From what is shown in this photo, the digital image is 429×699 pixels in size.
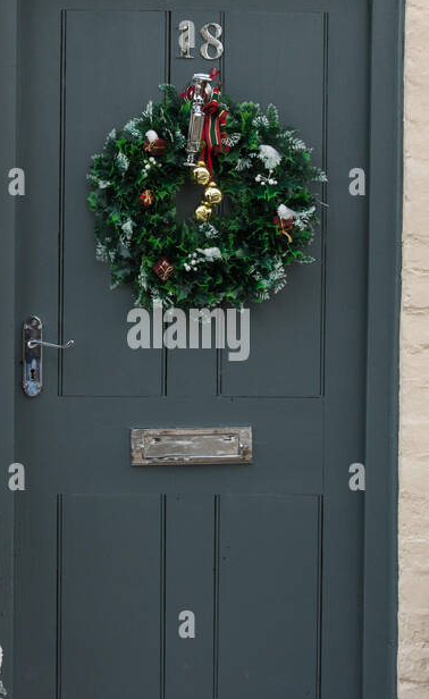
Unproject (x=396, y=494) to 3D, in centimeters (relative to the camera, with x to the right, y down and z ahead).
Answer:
(54, 43, 444)

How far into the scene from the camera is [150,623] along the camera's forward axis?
14.8ft

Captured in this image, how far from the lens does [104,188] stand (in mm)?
4370

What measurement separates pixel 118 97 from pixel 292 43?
550mm

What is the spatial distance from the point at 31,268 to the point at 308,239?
33.2 inches

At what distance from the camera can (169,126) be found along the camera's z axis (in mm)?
4362

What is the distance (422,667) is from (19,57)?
220 cm

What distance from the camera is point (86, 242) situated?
4.49 meters

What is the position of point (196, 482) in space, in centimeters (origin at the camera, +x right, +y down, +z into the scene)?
(-5, 41, 454)

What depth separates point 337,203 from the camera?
452cm

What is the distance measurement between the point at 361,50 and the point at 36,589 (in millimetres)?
1911

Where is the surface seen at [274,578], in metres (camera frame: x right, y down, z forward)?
(0.18, 0.70, 4.54)

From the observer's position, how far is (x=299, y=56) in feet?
14.8

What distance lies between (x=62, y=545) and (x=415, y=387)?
117 cm

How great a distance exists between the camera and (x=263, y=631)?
453 cm

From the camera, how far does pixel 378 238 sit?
14.7 ft

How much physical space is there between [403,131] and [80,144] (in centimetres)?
97

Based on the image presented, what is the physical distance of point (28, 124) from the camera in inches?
176
